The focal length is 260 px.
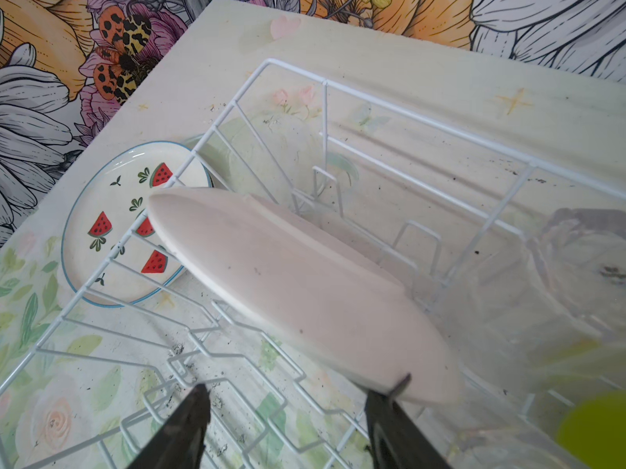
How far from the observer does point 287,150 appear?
13.24 inches

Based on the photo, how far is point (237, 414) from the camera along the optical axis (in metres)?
0.233

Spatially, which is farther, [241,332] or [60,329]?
[60,329]

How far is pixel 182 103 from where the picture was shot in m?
0.409

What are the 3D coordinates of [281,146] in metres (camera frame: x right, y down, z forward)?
(-0.043, -0.104, 0.340)

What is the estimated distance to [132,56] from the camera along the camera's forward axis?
18.63 inches

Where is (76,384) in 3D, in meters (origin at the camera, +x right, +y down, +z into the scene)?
(-0.274, 0.162, 0.268)

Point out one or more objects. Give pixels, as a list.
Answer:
- pale underside (285, 284)
- lime-green bowl (617, 430)

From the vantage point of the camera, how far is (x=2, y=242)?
1.347 feet

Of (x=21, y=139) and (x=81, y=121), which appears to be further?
(x=81, y=121)

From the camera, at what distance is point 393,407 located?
79 millimetres

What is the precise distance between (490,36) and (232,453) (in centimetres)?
50.2

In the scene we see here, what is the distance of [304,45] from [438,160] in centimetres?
26.2

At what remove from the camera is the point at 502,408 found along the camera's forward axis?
8.23 inches

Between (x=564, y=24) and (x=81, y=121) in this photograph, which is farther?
(x=81, y=121)

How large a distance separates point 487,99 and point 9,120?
0.658m

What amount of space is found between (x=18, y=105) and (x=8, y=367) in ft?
1.184

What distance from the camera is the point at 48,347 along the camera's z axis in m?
0.291
